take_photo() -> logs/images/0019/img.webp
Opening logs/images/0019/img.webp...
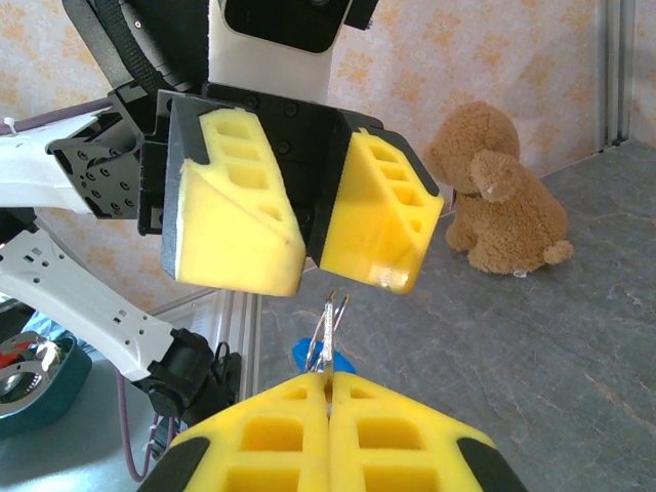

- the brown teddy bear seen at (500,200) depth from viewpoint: 43.9 cm.
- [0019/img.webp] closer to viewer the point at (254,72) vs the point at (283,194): The point at (283,194).
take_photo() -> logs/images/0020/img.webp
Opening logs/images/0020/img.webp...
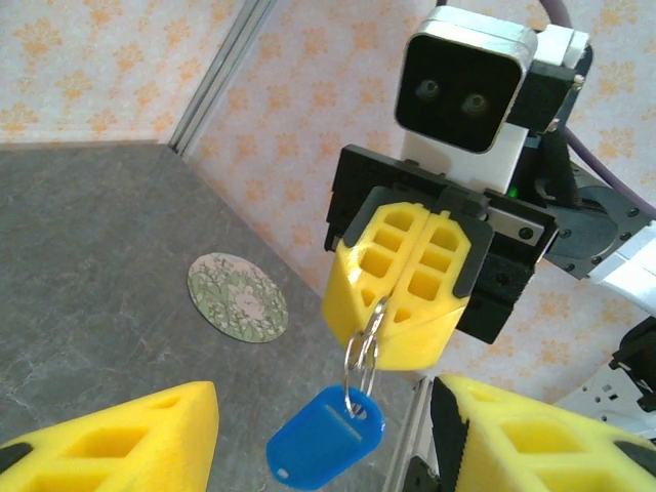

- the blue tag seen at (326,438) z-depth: 11.7 cm.
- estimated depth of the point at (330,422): 11.5 cm.
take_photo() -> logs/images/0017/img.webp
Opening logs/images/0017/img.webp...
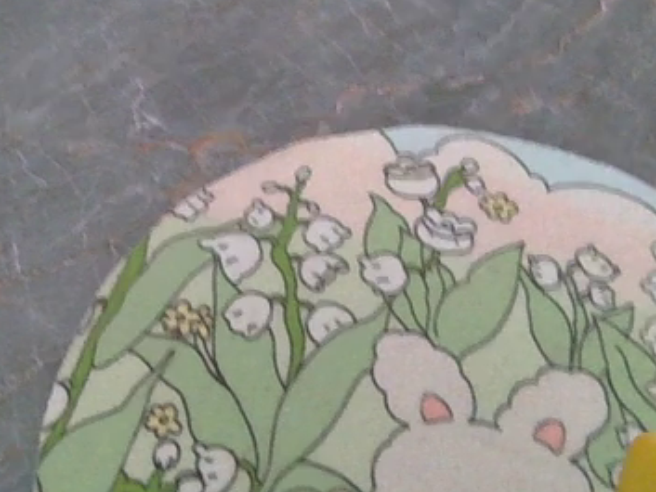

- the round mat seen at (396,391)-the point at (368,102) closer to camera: The round mat seen at (396,391).
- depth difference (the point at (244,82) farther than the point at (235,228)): 3.5 cm.
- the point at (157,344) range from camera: 17.1 cm.
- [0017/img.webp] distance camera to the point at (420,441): 16.1 cm.
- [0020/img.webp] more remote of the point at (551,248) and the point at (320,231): The point at (320,231).
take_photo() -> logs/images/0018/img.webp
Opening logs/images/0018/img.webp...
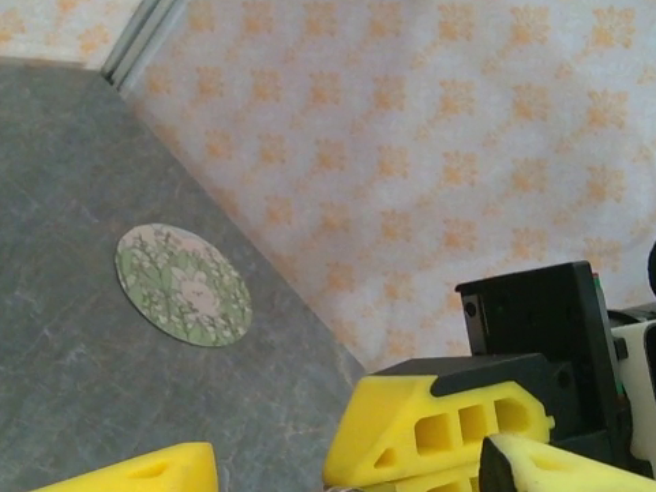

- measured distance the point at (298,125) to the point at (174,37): 24.1 cm.
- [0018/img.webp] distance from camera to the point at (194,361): 56.8 cm.
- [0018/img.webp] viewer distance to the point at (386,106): 75.4 cm.
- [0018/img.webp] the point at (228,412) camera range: 55.4 cm.
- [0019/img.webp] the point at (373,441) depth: 7.4 cm.
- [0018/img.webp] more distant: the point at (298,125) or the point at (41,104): The point at (298,125).
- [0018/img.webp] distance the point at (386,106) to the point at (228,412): 45.9 cm.
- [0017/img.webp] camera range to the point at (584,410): 16.7 cm.
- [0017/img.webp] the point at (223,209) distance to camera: 19.5 cm.
